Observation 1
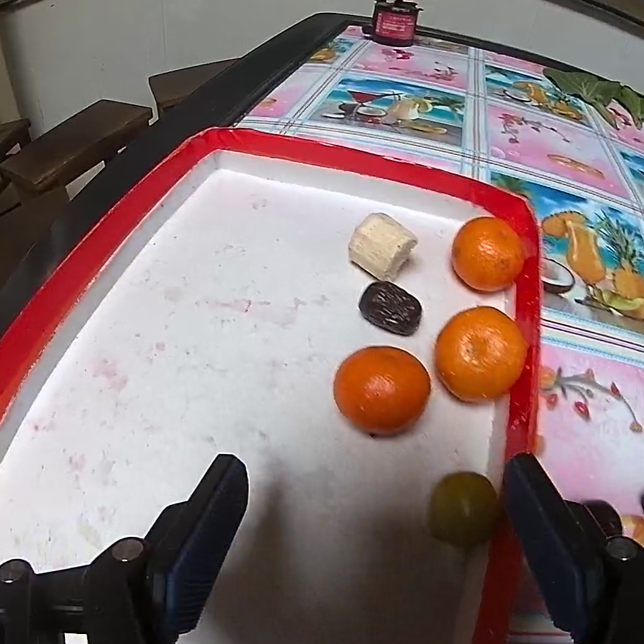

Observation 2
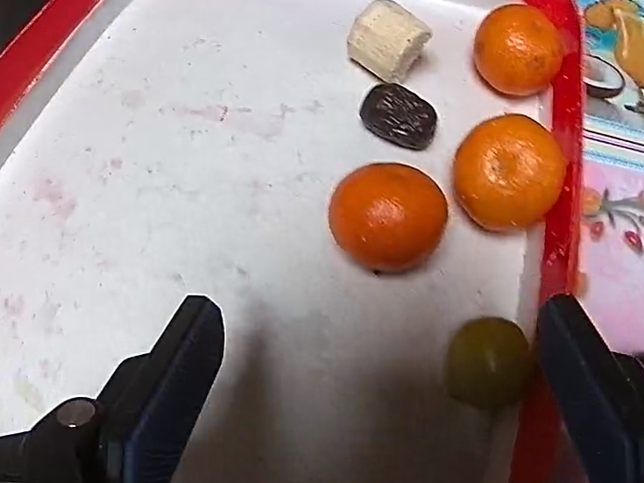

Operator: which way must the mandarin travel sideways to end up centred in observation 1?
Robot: left
